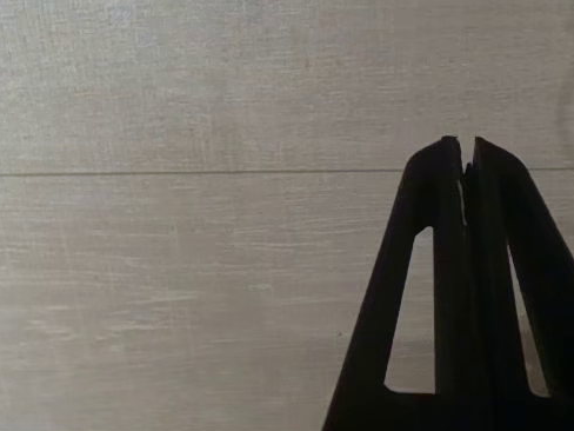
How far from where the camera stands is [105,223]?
0.497 m

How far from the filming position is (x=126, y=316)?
52.3cm

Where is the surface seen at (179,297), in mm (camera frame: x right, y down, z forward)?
(-67, 52, 511)

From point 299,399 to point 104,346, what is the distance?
136mm

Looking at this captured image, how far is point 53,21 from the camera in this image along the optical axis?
1.471 ft

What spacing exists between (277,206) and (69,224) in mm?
132

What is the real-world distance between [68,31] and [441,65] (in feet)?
0.692

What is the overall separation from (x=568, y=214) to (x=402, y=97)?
125 mm

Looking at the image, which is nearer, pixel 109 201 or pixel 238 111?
pixel 238 111

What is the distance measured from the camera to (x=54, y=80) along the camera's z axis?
46.3 centimetres

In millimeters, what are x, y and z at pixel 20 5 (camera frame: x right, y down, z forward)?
(-146, -118, 447)

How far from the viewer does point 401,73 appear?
1.401 feet

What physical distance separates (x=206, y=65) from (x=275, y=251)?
0.122 metres

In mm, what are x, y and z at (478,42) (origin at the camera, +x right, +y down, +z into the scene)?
(107, -96, 413)

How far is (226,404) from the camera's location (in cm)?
54.2

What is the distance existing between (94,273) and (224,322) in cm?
8.8

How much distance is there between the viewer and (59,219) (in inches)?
19.72

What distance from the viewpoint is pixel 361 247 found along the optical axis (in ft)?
1.565

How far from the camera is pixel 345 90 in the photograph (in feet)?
1.432
